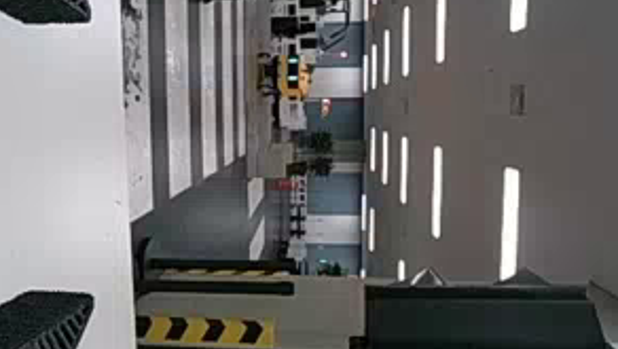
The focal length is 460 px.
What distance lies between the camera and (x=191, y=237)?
3.657 m

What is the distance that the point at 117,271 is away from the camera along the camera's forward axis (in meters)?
0.569

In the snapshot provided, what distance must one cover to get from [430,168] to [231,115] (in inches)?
135.00

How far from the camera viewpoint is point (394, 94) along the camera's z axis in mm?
8481

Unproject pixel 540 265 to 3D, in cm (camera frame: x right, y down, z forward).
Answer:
(171.1, 67.3, 362.7)

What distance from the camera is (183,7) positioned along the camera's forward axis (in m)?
3.285

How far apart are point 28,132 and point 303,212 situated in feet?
29.400

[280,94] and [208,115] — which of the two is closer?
[208,115]

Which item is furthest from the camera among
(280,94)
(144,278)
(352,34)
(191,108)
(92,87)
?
(352,34)

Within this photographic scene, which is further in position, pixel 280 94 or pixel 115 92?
pixel 280 94

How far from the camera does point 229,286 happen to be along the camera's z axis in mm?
2246

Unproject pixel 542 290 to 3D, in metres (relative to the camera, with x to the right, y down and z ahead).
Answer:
(0.757, 0.378, 1.593)

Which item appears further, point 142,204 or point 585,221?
point 585,221

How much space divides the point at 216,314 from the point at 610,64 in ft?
8.651

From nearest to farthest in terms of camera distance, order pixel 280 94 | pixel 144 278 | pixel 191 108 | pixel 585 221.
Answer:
1. pixel 144 278
2. pixel 585 221
3. pixel 191 108
4. pixel 280 94

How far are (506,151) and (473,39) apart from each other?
1.530 m

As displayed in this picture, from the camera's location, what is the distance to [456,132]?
5.714m

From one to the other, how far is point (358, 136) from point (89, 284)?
8.702 metres

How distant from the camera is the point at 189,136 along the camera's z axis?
3501mm

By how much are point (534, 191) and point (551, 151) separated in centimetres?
40.3

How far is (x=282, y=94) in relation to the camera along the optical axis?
7289 millimetres

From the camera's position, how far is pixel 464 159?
541.8 cm

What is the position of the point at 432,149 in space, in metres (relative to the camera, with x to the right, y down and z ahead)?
(1.809, -0.386, 7.007)
